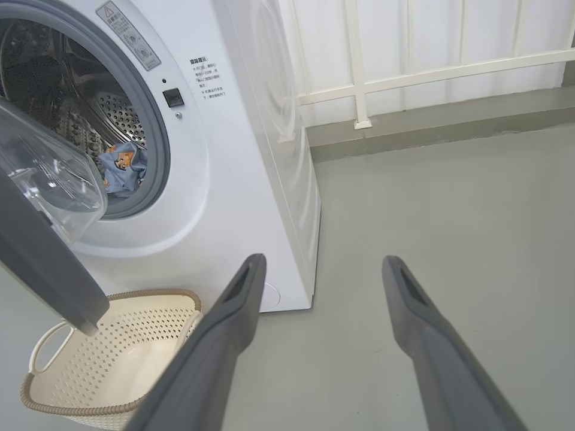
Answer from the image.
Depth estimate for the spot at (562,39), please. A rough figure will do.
around 35 inches
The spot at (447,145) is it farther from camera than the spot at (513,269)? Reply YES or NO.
YES
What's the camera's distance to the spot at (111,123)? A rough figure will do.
around 30 inches
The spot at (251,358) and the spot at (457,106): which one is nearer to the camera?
the spot at (251,358)
